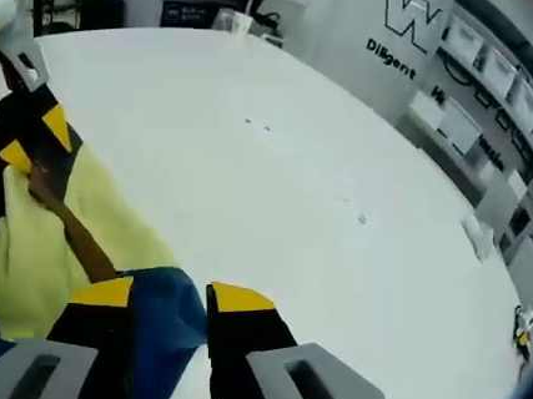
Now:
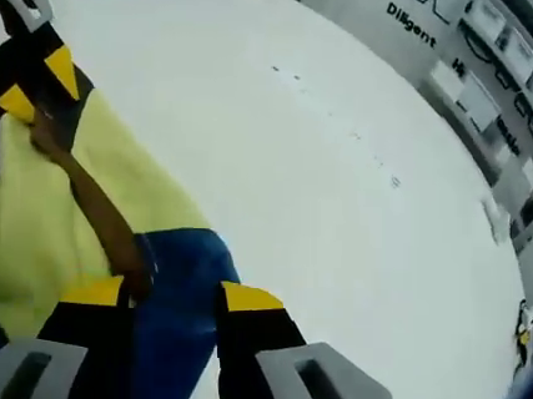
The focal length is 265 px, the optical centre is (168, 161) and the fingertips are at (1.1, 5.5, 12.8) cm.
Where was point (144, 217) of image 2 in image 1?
[125, 257]
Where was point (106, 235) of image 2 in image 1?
[93, 272]
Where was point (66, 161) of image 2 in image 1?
[60, 209]
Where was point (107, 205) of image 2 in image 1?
[95, 246]
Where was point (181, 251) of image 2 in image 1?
[157, 285]
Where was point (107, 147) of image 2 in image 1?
[96, 197]
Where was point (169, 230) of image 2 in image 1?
[146, 268]
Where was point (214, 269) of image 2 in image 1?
[184, 302]
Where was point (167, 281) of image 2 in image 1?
[147, 309]
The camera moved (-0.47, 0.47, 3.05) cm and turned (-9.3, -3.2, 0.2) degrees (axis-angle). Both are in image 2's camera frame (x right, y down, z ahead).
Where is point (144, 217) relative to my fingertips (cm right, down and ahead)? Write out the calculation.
Same point in image 1: (125, 257)
Lens distortion: small
With the camera's turn undone = (125, 257) rotated by (9.3, 3.2, -0.2) degrees = (142, 210)
Disparity in y = 210 − 217 = -7 px, too small to triangulate
Depth ≈ 16.9 cm
Right of the camera = (x − centre x) × depth / focal length = (144 − 168) × 16.9 / 265 = -1.5 cm
Down from the camera = (y − centre y) × depth / focal length = (217 − 161) × 16.9 / 265 = 3.6 cm
Offset = (right, down, depth) − fingertips = (-1.5, 3.6, 16.9) − (1.1, 5.5, 12.8) = (-2.6, -1.9, 4.1) cm
If I closed now, would that point be between the fingertips? no
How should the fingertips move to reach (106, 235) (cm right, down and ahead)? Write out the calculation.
Same point in image 1: (93, 272)
Lens distortion: too large to triangulate
Depth ≈ 15.3 cm
Right of the camera ≈ -3.7 cm
Down from the camera ≈ 4.5 cm
Offset = (right, down, depth) − fingertips = (-3.7, 4.5, 15.3) − (1.1, 5.5, 12.8) = (-4.8, -1.0, 2.5) cm
If I closed now, would that point be between the fingertips? no
